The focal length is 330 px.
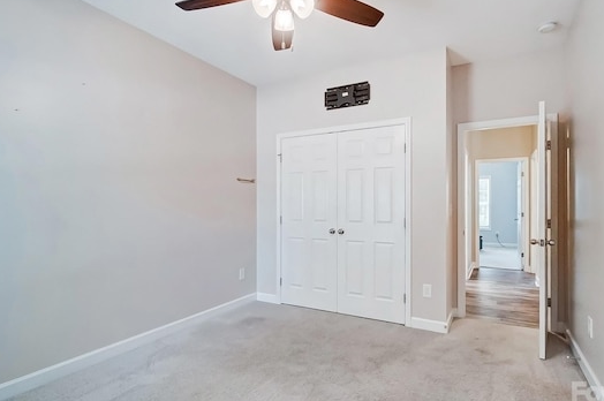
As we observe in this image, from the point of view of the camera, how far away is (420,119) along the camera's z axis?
10.2 ft

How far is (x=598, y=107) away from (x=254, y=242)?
3.44m

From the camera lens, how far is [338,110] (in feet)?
11.7

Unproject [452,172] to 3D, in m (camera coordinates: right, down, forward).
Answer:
(1.59, -0.30, 3.35)

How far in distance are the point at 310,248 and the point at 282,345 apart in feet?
4.04

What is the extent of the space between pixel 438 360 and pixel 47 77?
135 inches

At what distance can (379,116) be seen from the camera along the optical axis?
332 centimetres

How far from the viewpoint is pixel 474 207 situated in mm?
5961

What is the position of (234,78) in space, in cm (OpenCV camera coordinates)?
(-76, -140, 384)

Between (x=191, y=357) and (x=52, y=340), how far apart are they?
0.92 metres

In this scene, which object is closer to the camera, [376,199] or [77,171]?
[77,171]

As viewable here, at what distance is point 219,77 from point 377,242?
8.06ft

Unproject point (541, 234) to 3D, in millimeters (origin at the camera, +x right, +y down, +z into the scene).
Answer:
(1883, 268, 2447)

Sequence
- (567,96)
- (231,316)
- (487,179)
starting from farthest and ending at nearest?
(487,179) → (231,316) → (567,96)

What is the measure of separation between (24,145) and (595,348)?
3.85 metres

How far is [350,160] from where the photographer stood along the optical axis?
348cm

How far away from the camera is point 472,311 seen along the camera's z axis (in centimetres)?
355

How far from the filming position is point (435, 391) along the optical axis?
2.00 metres

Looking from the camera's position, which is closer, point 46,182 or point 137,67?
point 46,182

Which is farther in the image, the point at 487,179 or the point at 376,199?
the point at 487,179

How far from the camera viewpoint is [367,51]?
3137 millimetres

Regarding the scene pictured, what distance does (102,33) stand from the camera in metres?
2.62

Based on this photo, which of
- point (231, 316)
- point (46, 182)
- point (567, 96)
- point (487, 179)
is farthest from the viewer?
point (487, 179)
